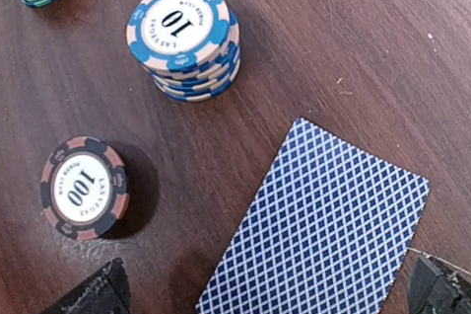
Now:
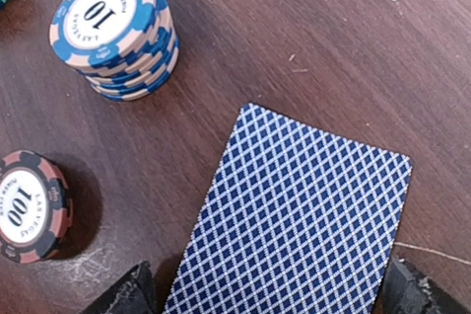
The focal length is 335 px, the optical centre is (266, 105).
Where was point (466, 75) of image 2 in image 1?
out of view
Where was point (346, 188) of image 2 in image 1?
[373, 199]
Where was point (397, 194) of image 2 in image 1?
[415, 209]
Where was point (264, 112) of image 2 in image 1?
[313, 127]
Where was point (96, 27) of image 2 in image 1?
[174, 34]
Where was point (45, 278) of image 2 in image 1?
[95, 255]
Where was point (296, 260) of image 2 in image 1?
[324, 256]
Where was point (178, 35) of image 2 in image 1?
[241, 48]
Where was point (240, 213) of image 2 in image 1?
[283, 211]
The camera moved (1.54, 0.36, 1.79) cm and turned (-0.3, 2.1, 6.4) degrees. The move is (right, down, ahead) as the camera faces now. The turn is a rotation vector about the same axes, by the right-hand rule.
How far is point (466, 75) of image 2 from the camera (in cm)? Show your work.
In image 1: out of view, so can't triangulate
Depth ~ 12.2 cm
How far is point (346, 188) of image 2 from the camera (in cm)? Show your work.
In image 1: (373, 199)
Lens distortion: too large to triangulate
Depth ~ 10.6 cm
